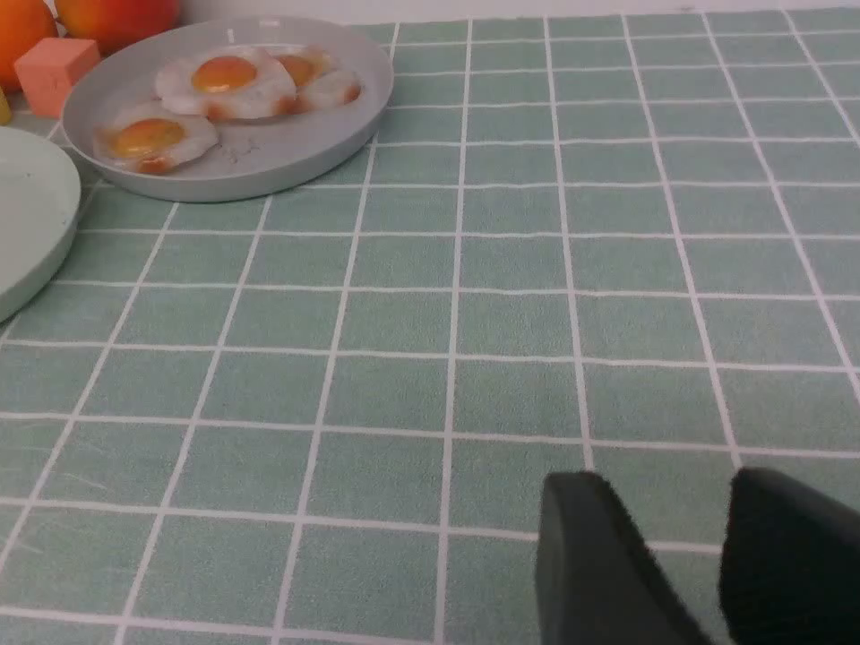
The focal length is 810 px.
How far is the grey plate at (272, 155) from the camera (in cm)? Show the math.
Real size ~ 18.3 cm
Edge pixels: (66, 136), (392, 82)
Size in the image = sqrt((392 - 66)**2 + (136 - 82)**2) = 330 px
Depth = focal length * real size / size in the image = 810 * 18.3 / 330 = 44.9 cm
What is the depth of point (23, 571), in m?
0.27
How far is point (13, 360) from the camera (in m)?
0.34
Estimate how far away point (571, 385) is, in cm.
30.4
